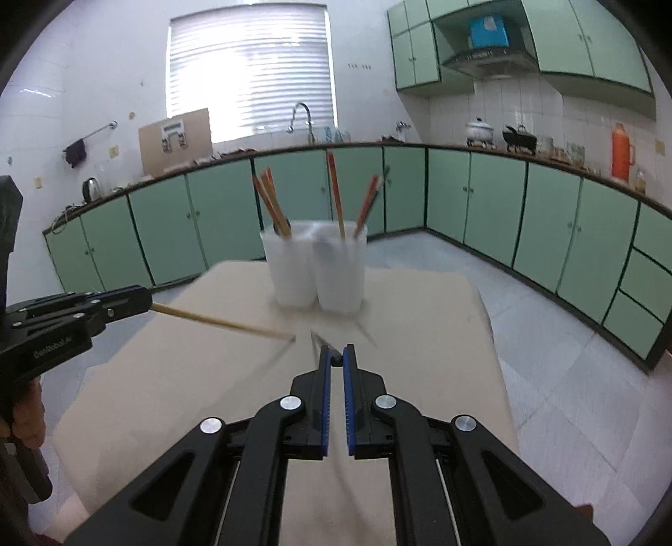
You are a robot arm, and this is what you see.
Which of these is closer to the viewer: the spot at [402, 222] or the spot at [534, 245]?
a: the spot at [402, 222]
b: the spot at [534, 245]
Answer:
b
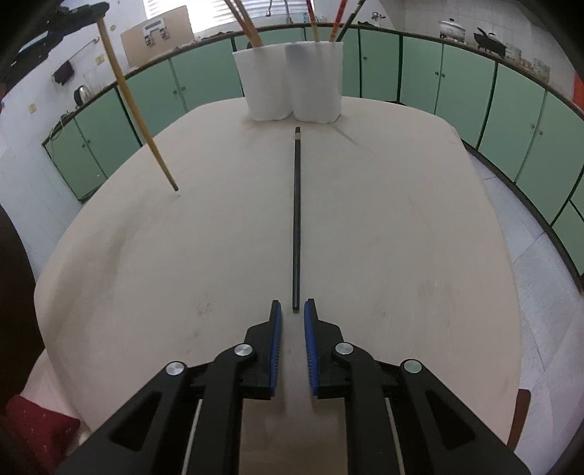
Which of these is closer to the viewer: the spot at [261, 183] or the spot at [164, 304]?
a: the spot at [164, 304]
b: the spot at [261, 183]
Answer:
a
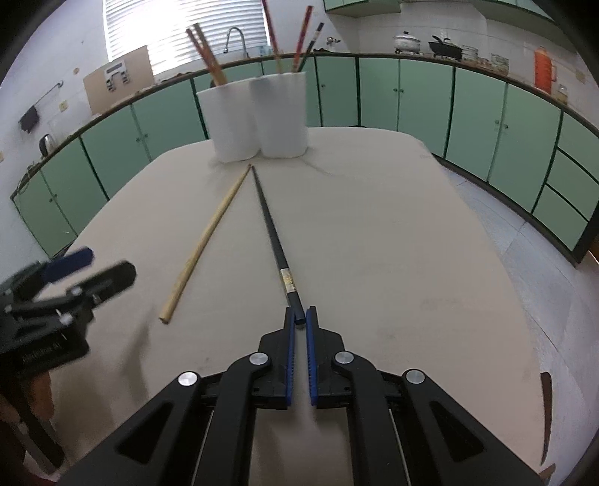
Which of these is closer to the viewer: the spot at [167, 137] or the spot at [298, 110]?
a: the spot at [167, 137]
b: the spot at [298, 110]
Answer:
b
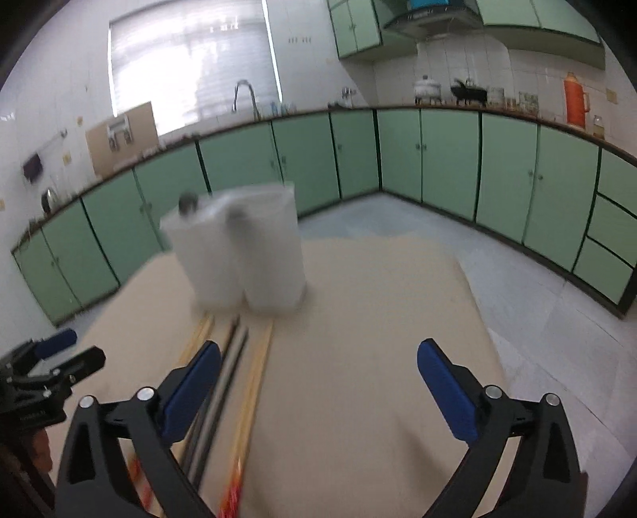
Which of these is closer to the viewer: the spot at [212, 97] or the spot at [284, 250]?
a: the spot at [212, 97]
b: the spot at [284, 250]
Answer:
b
